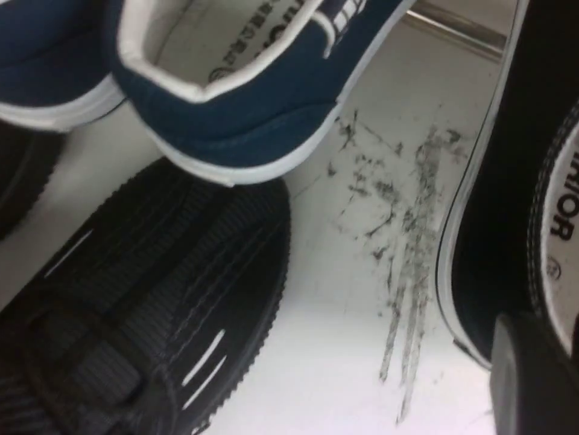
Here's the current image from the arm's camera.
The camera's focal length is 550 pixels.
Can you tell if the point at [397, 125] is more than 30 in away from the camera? No
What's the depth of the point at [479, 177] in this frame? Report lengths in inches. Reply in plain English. Looks like 6.8 in.
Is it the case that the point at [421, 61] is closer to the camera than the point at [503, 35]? No
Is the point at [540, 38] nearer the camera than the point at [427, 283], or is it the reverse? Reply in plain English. Looks like the point at [540, 38].
